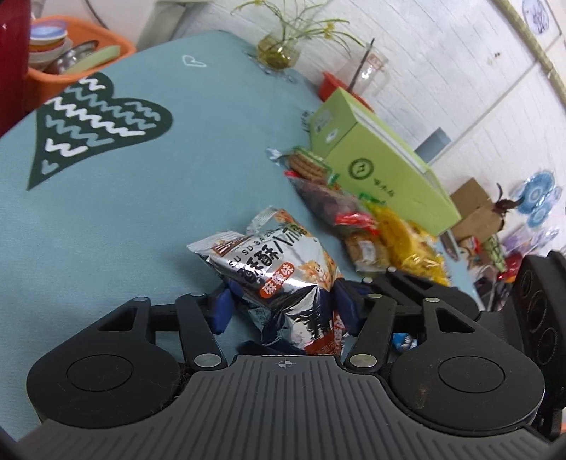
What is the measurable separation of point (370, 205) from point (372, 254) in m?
0.085

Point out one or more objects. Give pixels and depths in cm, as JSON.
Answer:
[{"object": "crinkled silver-and-orange snack bag", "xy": [283, 272], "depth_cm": 12.8}]

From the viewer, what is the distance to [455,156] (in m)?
0.876

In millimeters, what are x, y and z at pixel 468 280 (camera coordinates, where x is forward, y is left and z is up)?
(562, -473, -154)

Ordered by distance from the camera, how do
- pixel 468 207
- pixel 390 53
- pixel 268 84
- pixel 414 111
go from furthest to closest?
pixel 468 207
pixel 414 111
pixel 390 53
pixel 268 84

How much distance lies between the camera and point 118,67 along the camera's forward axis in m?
0.227

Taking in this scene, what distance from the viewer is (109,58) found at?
31.4 centimetres

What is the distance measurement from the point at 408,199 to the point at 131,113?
0.386 meters

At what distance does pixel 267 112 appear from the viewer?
0.383m

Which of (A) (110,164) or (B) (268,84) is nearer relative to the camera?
(A) (110,164)

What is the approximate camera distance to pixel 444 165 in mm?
912

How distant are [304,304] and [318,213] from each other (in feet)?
0.519

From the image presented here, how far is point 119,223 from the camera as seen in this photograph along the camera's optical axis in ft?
0.472

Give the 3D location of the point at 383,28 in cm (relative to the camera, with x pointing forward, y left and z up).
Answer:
(58.5, -28.0, 56.9)

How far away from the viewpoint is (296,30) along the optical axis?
1.711 feet

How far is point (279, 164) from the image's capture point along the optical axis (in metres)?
0.304

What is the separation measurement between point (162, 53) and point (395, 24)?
2.160ft

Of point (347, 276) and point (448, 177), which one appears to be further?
point (448, 177)
